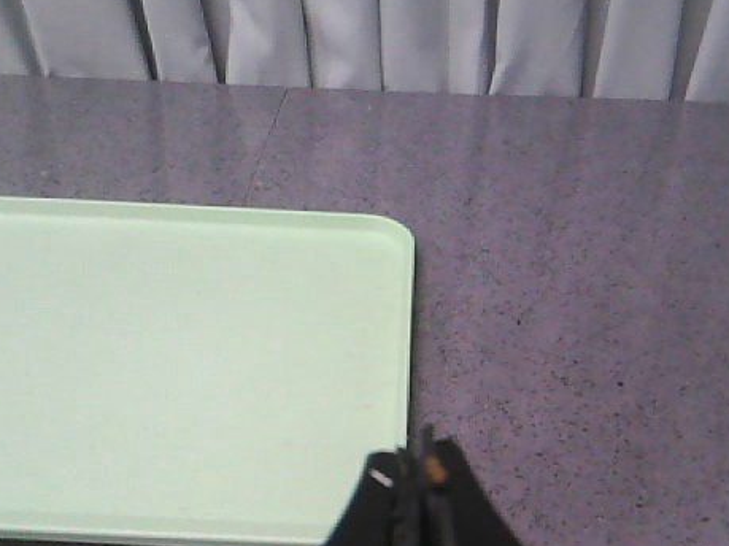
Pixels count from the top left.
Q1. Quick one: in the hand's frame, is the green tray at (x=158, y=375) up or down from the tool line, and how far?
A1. down: 4.4 in

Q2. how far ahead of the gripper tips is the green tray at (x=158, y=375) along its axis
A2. 10.6 in

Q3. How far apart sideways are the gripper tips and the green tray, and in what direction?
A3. left: 5.2 in

